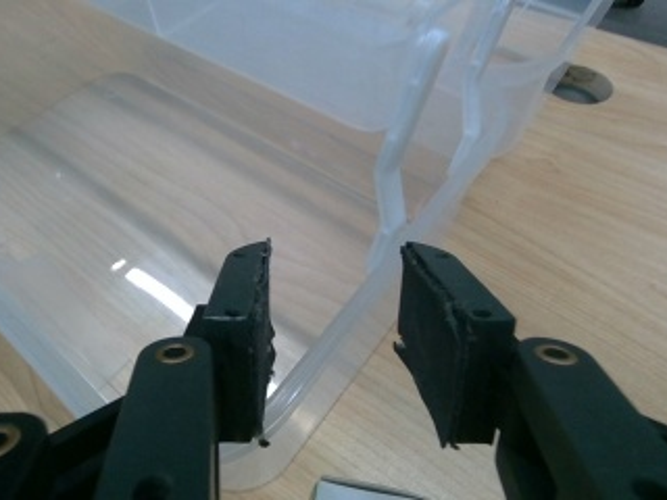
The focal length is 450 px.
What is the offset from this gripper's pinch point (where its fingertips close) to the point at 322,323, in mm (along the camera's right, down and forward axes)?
(-6, 32, 122)

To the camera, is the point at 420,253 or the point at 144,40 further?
the point at 144,40

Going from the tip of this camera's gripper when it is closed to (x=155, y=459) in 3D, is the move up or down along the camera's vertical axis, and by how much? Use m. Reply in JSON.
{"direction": "down", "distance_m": 0.017}

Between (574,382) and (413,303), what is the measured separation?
1.45 inches

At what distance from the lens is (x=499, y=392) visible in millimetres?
77

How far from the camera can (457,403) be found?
0.257ft

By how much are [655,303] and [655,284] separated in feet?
0.040

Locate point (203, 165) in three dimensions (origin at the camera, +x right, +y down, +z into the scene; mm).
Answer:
(-88, -57, 300)

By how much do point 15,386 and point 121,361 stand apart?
0.168 ft

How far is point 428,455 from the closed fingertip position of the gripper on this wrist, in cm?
12.7

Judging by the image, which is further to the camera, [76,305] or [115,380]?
[76,305]

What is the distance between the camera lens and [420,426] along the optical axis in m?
0.207

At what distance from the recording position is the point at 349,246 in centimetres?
26.3

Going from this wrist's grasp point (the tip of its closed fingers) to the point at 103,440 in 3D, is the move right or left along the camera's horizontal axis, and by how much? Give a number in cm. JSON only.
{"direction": "left", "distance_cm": 3.3}

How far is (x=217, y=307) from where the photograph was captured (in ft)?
0.254

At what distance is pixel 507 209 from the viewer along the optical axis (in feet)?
0.929

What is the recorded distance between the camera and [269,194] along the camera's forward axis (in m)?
0.285

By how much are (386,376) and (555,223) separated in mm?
142

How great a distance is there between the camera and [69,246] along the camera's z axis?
0.258 meters

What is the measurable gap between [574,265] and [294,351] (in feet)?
0.528

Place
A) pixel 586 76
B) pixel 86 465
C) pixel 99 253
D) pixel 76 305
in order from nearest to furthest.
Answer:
pixel 86 465
pixel 76 305
pixel 99 253
pixel 586 76

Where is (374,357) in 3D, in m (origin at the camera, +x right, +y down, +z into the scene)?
(0.019, 0.053, 0.226)

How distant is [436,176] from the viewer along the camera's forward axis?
0.298m

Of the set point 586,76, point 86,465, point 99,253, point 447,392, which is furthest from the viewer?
point 586,76

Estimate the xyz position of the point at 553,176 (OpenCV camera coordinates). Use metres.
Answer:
(0.139, -0.047, 0.300)

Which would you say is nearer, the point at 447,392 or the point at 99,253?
the point at 447,392

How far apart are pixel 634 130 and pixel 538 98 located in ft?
0.216
